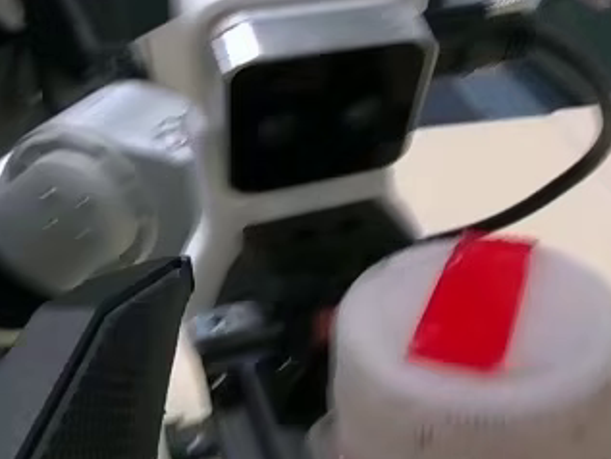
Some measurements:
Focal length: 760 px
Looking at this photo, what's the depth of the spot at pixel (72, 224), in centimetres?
Roughly 26.0 centimetres from the viewpoint.
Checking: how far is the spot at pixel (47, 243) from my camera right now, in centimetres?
Roughly 26.3 centimetres from the viewpoint.
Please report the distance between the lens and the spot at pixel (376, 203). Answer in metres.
About 0.179 metres from the camera.
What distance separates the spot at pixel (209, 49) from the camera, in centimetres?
Approximately 14.8 centimetres.
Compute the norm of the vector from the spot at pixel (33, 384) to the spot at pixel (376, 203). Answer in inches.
Looks like 4.7 inches.
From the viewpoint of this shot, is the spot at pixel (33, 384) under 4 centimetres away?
no
